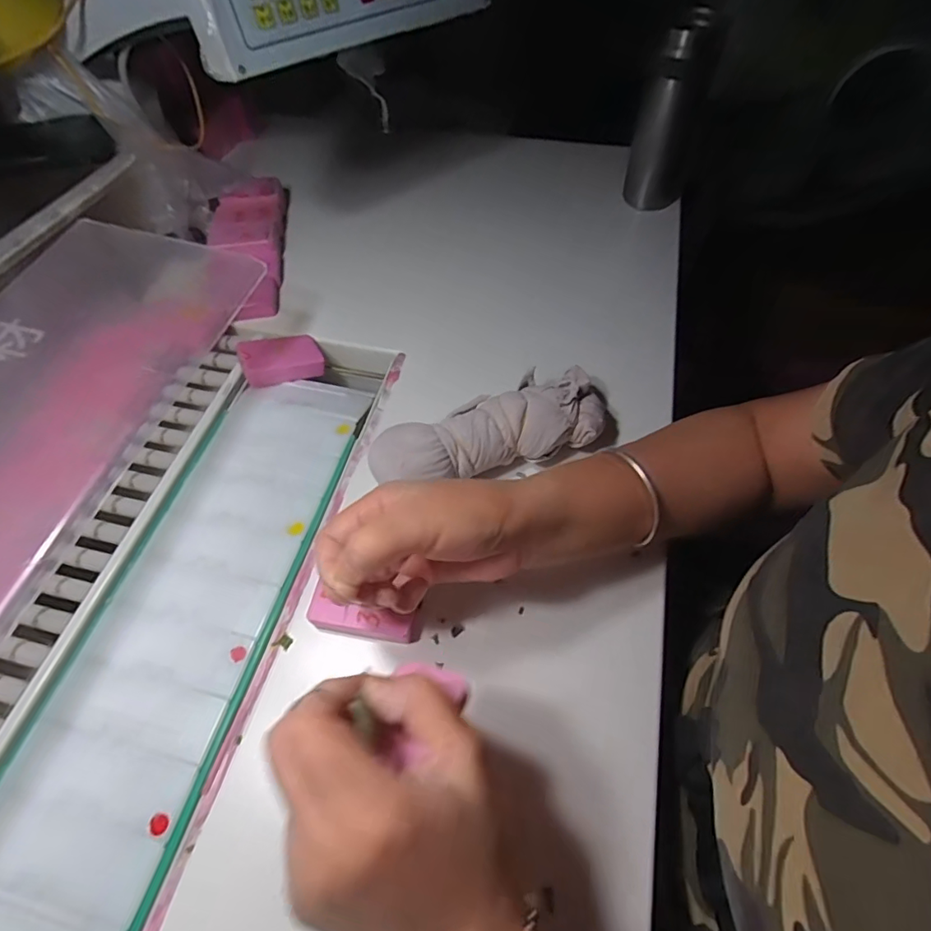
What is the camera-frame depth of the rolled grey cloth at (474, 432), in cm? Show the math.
Opposite edges: (369, 470), (604, 395)
Real size parallel to the image plane ≈ 19.6 cm
Size in the image = √((604 − 369)² + (470 − 395)²) = 247 px
Focal length ≈ 520 px
Distance = focal length × real size ÷ size in the image = 520 × 19.6 ÷ 247 = 41.3 cm
